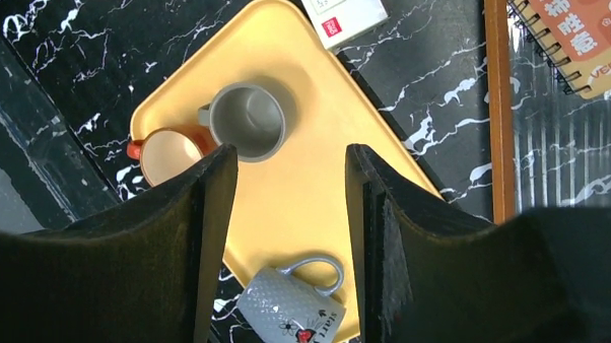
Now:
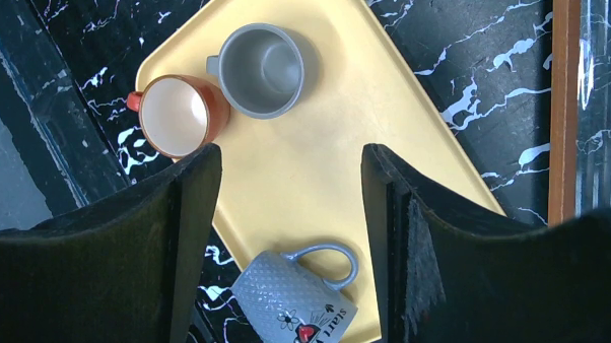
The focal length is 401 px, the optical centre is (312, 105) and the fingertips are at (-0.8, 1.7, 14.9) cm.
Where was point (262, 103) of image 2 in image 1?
[251, 148]
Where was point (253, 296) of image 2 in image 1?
[256, 309]
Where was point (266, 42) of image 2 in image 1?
[251, 96]
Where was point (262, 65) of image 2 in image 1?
[248, 116]
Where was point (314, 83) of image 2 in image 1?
[295, 126]
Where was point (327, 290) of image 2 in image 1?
[319, 297]
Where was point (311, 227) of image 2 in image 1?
[300, 244]
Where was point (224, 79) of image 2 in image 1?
[215, 130]
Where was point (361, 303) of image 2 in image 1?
[348, 304]
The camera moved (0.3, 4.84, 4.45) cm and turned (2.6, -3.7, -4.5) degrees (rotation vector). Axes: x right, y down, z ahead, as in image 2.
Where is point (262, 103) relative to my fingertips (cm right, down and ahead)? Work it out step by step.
Same point in image 1: (251, 148)
Lens distortion: small
Corrected for the turn = (251, 148) rotated by (-2.6, 3.7, 4.5) degrees = (273, 162)
Parallax in y = 162 - 103 = 59 px
Pixels from centre = 162 - 105 = 57 px
Depth = (focal length × move down - pixels from centre × move ahead) / parallax = (401 × 4.84 - 57 × 4.45) / 59 = (1940.84 - 253.65) / 59 = 1687.19 / 59 = 28.6 cm
Right of the camera = (x - centre x) × depth / focal length = (262 - 312) × 28.6 / 401 = -3.6 cm
Down from the camera = (y - centre y) × depth / focal length = (103 - 105) × 28.6 / 401 = -0.1 cm
Offset = (right, down, depth) - fingertips = (-3.6, -0.1, 28.6) - (-0.8, 1.7, 14.9) = (-2.8, -1.8, 13.7) cm
If I closed now, would that point be between the fingertips? no
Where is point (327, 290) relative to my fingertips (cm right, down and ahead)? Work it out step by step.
Same point in image 1: (319, 297)
Lens distortion: small
Corrected for the turn = (319, 297) rotated by (-2.6, 3.7, 4.5) degrees = (329, 321)
Parallax in y = 321 - 290 = 31 px
Pixels from centre = 321 - 105 = 216 px
Depth = (focal length × move down - pixels from centre × move ahead) / parallax = (401 × 4.84 - 216 × 4.45) / 31 = (1940.84 - 961.2) / 31 = 979.64 / 31 = 31.6 cm
Right of the camera = (x - centre x) × depth / focal length = (327 - 312) × 31.6 / 401 = 1.2 cm
Down from the camera = (y - centre y) × depth / focal length = (290 - 105) × 31.6 / 401 = 14.6 cm
Offset = (right, down, depth) - fingertips = (1.2, 14.6, 31.6) - (-0.8, 1.7, 14.9) = (2.0, 12.9, 16.7) cm
If I closed now, would that point be between the fingertips? no
